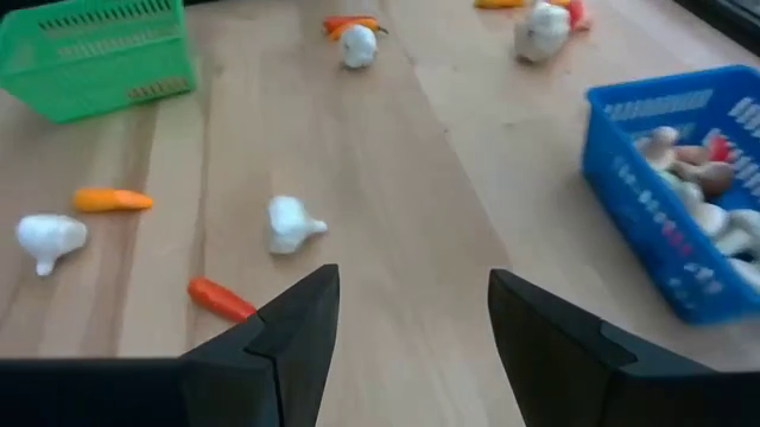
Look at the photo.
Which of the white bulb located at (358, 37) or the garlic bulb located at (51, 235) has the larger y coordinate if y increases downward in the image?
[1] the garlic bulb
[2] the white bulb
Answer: 1
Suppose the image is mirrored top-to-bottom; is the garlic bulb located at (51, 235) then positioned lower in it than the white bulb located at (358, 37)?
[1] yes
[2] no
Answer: 2
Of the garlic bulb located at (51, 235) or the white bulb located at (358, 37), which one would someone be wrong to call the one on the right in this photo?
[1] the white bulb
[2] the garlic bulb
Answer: 2
